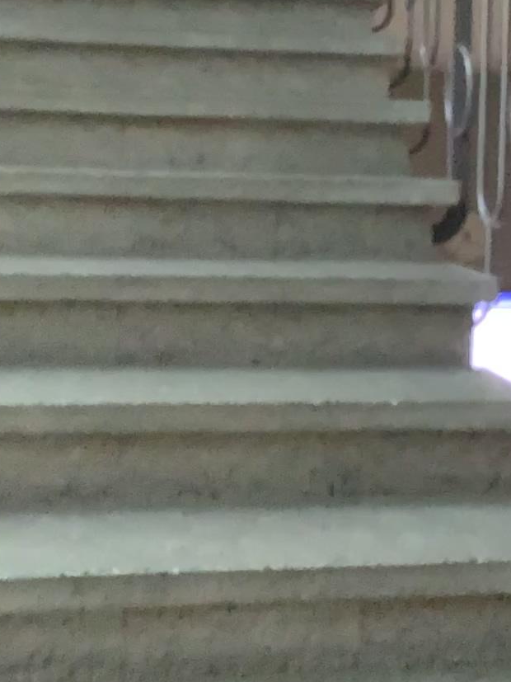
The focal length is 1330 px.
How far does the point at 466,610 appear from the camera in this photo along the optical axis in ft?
5.79

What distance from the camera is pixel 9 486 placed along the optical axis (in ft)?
6.34

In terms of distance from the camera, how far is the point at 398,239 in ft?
8.39

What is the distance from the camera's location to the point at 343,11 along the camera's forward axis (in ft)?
11.1

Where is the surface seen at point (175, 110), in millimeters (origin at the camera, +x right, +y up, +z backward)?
(-173, 506, -2912)

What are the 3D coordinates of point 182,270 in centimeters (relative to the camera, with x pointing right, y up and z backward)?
(-13, 13, -240)

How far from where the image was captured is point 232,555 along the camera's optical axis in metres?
1.81

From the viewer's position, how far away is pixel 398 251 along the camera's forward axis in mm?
2516

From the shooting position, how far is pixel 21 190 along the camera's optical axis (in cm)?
258

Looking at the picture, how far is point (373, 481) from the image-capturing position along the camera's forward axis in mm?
2011

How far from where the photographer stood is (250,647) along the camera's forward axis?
1723mm

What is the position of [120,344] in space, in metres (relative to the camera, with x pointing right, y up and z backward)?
(-0.22, -0.01, -2.22)
